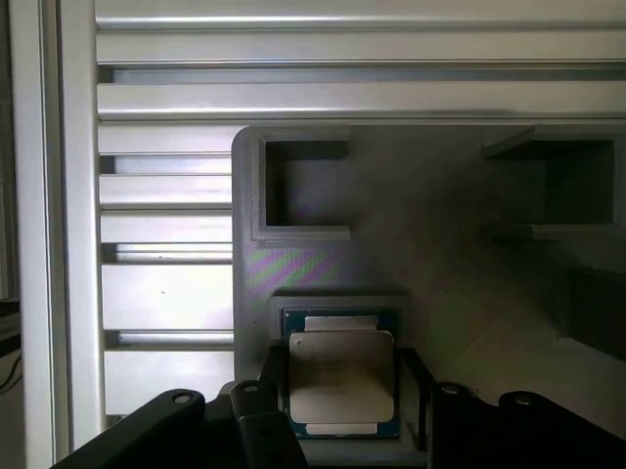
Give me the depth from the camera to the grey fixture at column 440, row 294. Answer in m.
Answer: Estimated at 0.165 m.
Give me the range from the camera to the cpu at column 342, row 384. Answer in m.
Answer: The depth is 0.151 m.
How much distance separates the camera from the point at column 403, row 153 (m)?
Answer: Approximately 0.163 m.
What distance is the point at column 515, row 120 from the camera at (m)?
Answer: Estimated at 0.167 m.
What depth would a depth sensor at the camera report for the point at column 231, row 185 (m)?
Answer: I'd say 0.169 m.
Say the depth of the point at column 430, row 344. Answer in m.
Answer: The point at column 430, row 344 sits about 0.166 m away.
